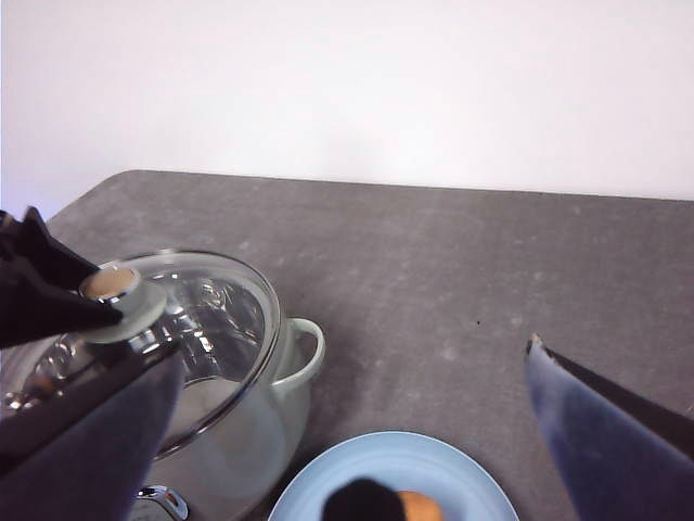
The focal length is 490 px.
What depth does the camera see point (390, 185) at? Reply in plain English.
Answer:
Approximately 821mm.
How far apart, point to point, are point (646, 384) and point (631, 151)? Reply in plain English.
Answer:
Around 346mm.
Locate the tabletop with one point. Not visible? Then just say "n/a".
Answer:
(457, 281)
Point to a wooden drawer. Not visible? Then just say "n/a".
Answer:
n/a
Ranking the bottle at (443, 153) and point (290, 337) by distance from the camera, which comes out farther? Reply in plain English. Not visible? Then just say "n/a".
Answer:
n/a
